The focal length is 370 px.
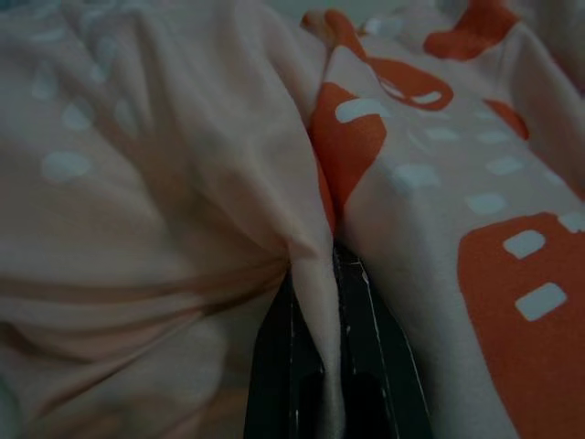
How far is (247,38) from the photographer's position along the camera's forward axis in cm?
10.8

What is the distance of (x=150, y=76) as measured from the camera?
3.96 inches

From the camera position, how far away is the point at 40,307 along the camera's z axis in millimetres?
91

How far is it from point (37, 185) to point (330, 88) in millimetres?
82

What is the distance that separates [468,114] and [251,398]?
0.136 m

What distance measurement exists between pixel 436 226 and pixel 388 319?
0.078 feet

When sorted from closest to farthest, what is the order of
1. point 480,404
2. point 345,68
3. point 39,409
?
point 480,404 < point 39,409 < point 345,68

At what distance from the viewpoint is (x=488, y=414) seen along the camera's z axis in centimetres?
6.7

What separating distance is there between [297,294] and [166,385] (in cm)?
4.3

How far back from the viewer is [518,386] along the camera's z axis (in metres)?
0.074

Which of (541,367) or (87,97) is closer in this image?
(541,367)

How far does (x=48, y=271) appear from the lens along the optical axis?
0.089 m

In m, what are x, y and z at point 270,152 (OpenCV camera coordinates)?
(-0.006, -0.015, 0.086)

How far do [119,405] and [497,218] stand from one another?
0.106m

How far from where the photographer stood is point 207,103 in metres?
0.093

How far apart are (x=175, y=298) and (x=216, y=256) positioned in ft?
0.051

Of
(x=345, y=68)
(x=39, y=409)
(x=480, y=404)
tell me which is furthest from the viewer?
(x=345, y=68)

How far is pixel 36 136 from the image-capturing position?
0.099 meters

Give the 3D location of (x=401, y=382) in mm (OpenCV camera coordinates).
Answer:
(18, 27, 62)

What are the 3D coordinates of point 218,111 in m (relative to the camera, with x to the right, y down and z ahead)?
(-0.019, -0.027, 0.092)

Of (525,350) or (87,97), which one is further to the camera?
(87,97)

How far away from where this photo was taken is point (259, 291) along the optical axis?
101mm

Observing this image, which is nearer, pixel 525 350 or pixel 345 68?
pixel 525 350
